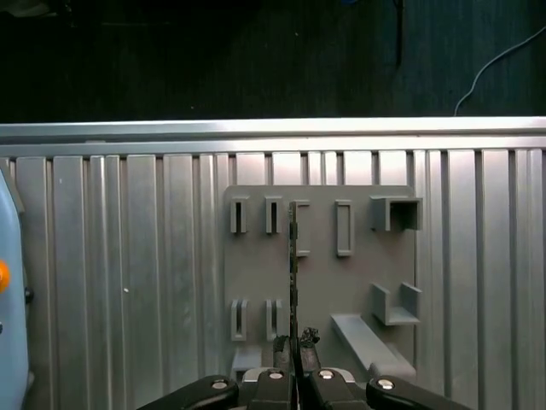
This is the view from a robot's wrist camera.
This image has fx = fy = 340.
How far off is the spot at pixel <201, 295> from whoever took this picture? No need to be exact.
The camera is 15 in from the spot at pixel <201, 295>.
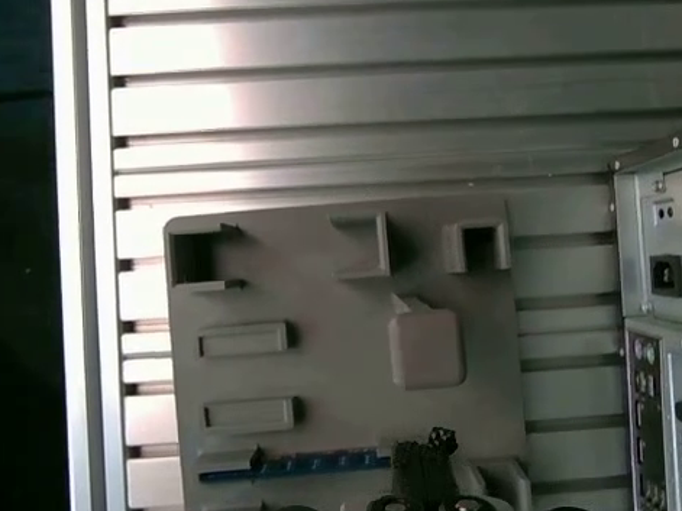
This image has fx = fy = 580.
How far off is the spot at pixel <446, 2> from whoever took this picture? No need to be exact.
The camera is 15 in from the spot at pixel <446, 2>.
